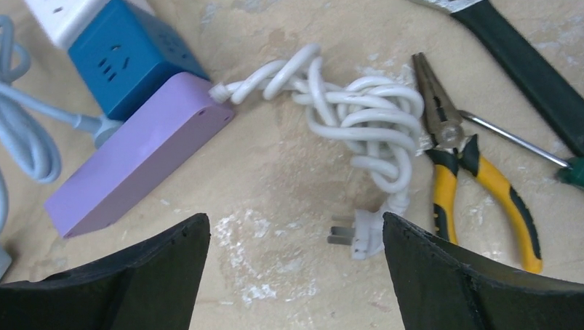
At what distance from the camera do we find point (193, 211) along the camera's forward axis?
10.46 inches

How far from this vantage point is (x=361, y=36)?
232 millimetres

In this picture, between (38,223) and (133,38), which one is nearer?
(133,38)

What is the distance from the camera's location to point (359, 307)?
23.6 cm

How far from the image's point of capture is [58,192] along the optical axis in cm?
23.6

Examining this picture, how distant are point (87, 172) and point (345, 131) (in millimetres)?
186

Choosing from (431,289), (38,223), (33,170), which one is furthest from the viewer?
(38,223)

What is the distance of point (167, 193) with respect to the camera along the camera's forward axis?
0.27 m

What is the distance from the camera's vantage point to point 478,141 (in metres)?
0.21

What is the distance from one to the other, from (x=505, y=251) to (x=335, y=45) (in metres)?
0.19

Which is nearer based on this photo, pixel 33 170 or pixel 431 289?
pixel 431 289

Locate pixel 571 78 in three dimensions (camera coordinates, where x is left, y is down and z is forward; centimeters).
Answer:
(-18.3, -5.6, 20.1)

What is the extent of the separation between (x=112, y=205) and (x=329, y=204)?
168 millimetres

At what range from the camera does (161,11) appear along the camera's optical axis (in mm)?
269

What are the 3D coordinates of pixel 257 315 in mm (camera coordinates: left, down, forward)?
(28, 122, 255)

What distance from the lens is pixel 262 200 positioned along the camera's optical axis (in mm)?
252

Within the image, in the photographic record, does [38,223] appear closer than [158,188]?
No

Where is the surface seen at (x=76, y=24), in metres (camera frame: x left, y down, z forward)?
(0.142, -0.093, 0.209)

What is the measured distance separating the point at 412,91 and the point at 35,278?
37.4cm

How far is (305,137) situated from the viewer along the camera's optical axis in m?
0.24

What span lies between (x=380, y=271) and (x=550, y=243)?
0.12 meters

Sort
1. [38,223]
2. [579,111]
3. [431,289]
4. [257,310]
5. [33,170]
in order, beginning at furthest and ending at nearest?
1. [38,223]
2. [257,310]
3. [33,170]
4. [579,111]
5. [431,289]

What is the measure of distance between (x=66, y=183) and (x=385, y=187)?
0.23 m
